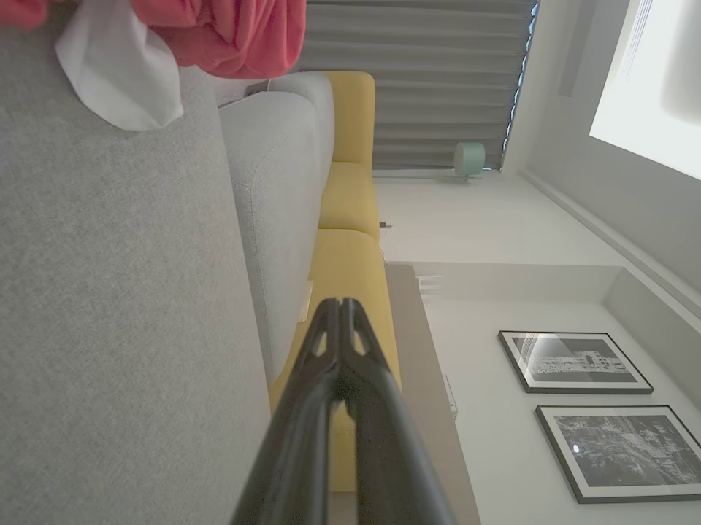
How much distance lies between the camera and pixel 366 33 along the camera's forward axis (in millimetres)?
3289

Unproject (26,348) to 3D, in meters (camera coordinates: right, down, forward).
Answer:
(-0.128, 0.034, 0.131)

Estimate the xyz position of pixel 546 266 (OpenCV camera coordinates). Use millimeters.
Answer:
(1196, 25, 2201)

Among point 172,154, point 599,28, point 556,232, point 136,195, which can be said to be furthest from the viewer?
point 599,28

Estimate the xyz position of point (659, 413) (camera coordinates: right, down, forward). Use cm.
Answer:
(140.3, 68.5, 157.5)

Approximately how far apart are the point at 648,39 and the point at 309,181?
9.238 ft

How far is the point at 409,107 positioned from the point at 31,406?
3892 millimetres

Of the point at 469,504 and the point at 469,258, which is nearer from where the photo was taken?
the point at 469,504

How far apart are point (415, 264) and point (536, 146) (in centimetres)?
244.8

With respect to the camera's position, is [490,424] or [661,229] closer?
[490,424]

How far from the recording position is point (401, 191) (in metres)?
3.29

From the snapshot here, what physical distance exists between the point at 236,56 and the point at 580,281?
8.481 ft

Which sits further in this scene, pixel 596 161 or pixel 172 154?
pixel 596 161

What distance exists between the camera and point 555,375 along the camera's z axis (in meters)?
1.76

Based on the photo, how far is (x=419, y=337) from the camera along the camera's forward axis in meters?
1.60

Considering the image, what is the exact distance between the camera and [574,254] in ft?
7.64

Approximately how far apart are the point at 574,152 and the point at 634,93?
0.66 metres

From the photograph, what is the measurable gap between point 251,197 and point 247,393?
34.7cm

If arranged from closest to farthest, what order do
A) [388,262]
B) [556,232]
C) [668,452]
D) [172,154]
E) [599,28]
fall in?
1. [172,154]
2. [668,452]
3. [388,262]
4. [556,232]
5. [599,28]

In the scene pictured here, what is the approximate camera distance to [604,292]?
2.31 metres

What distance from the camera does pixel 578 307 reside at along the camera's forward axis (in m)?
2.27

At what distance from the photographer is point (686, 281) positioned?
6.768ft

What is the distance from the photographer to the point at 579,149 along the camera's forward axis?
309.6 cm
